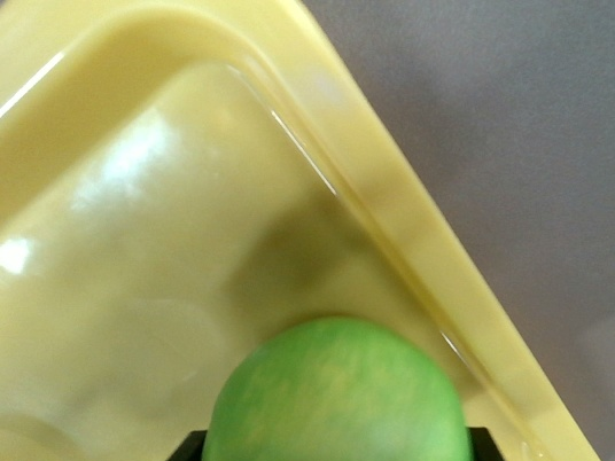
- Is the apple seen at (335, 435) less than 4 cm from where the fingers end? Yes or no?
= no
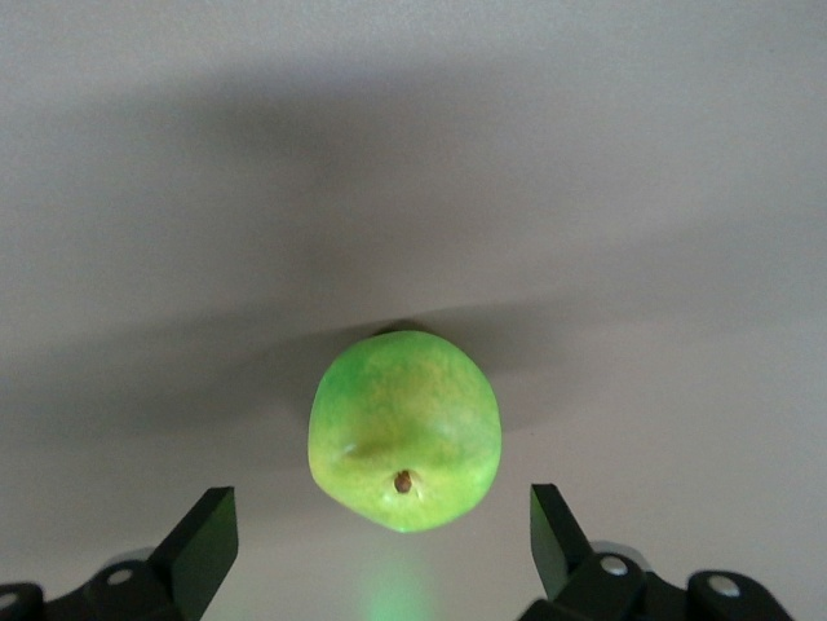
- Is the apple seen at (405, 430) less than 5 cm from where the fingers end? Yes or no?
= yes
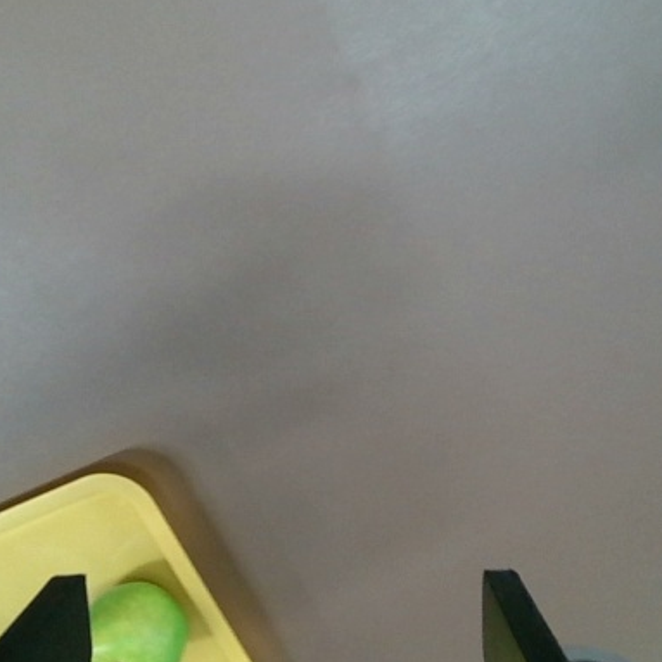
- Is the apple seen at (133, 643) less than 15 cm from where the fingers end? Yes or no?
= no
